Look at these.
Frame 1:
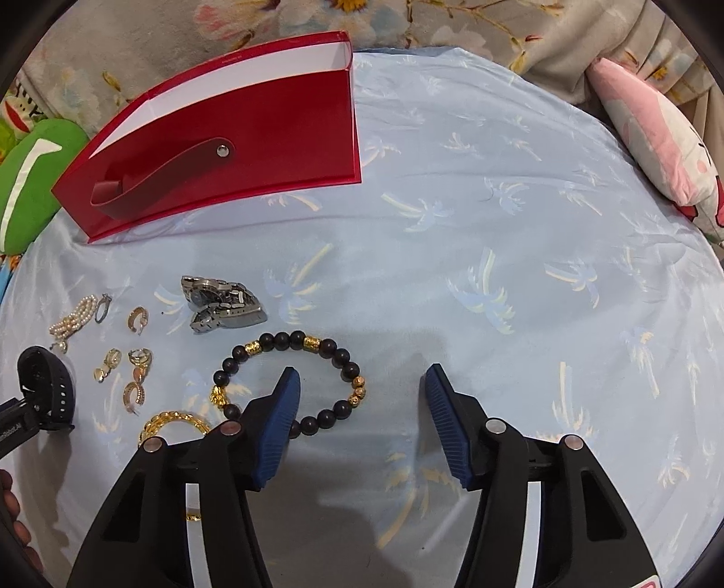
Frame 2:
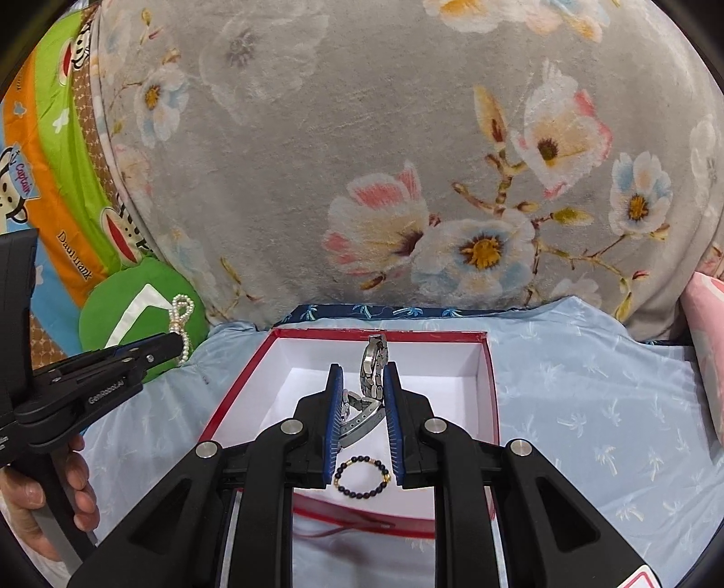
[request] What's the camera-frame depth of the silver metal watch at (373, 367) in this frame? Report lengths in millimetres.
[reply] 128
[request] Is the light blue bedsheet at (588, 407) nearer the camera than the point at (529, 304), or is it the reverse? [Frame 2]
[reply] light blue bedsheet at (588, 407)
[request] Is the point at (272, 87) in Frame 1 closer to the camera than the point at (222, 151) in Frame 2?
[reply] yes
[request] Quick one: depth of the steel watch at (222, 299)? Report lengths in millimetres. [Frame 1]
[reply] 139
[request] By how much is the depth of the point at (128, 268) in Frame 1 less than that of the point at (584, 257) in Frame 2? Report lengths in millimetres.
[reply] 199
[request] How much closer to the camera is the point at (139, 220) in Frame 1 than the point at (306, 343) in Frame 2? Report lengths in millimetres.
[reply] 240
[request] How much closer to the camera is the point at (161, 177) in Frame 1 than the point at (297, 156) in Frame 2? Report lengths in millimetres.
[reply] 207
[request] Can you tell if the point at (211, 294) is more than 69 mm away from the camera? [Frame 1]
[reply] yes
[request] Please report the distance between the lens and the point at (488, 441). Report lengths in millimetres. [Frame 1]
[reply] 70
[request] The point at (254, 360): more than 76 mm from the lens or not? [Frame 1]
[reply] yes
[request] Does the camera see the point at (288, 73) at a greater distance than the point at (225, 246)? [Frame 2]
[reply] no
